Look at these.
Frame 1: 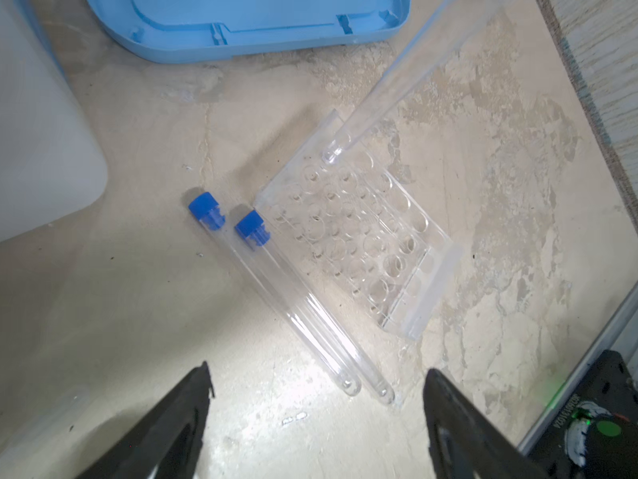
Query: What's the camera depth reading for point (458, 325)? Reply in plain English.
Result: The depth is 9.3 inches.
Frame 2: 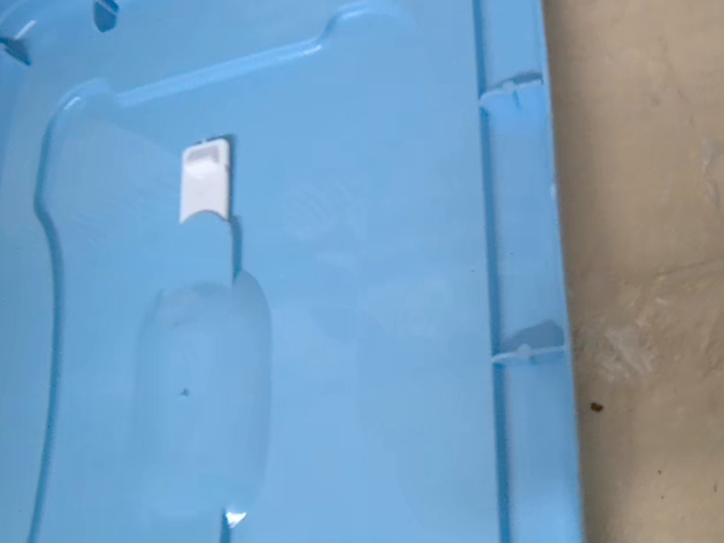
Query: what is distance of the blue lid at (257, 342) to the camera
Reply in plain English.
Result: Maybe 8.0 inches.
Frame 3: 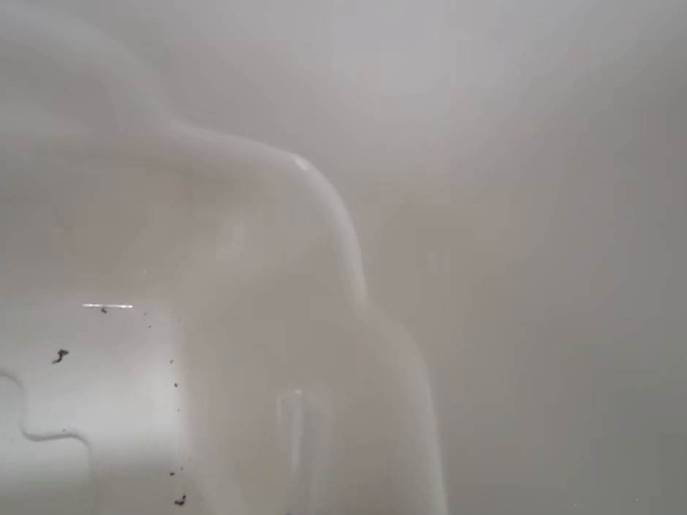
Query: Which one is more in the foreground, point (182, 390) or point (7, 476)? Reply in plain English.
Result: That would be point (7, 476).
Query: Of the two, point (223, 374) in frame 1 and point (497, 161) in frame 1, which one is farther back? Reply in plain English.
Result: Point (497, 161) in frame 1 is further.
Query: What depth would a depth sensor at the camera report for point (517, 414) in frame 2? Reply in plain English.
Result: 6.0 inches.
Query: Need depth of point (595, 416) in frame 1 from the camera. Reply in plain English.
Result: Depth: 9.8 inches.
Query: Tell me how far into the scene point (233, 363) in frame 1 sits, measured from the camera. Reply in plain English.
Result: It's roughly 6.7 inches from the lens.
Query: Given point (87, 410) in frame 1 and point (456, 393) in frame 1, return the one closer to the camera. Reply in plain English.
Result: Point (456, 393) in frame 1 sits closer.
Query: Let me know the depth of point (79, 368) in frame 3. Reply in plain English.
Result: About 6.1 inches from the camera.
